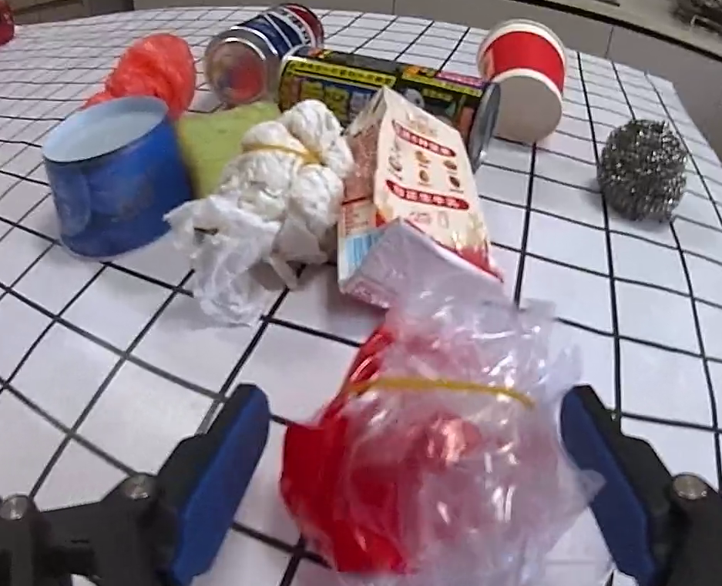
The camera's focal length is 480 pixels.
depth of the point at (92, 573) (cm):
6
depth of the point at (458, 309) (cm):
13
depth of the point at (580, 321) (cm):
18
